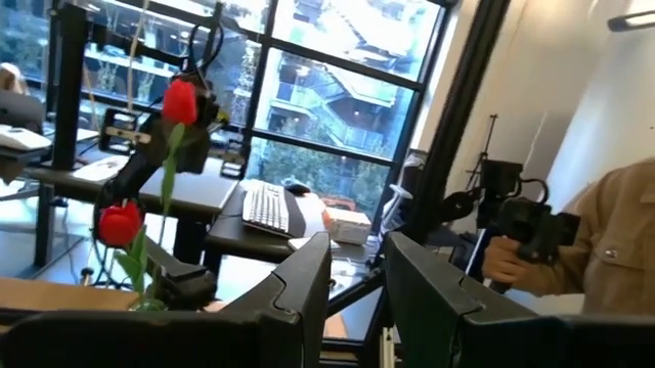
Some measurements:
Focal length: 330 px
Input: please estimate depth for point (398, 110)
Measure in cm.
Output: Approx. 351cm
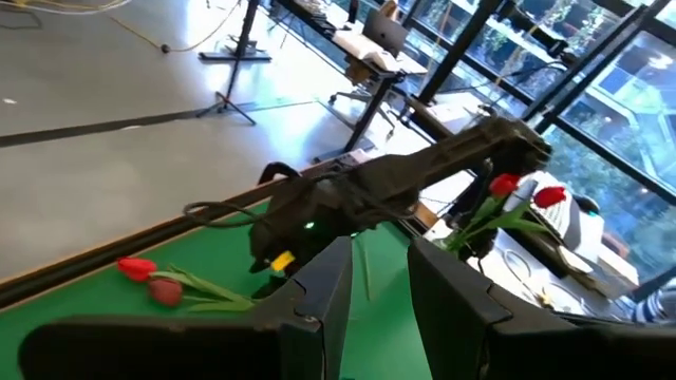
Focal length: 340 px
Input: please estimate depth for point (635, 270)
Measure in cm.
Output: Approx. 292cm
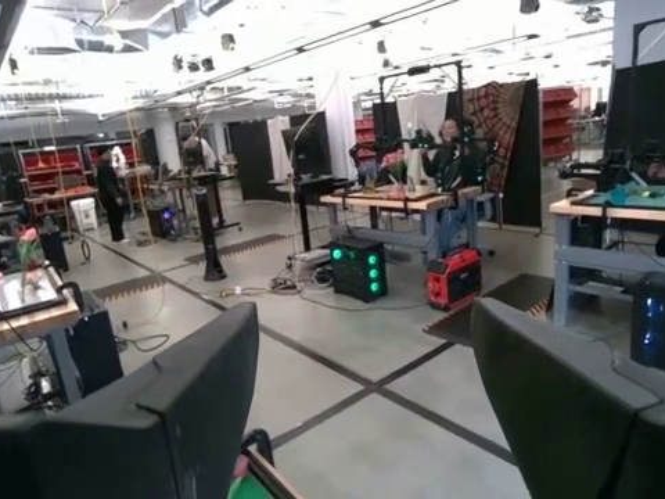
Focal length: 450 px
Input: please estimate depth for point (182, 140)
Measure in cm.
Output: Approx. 552cm
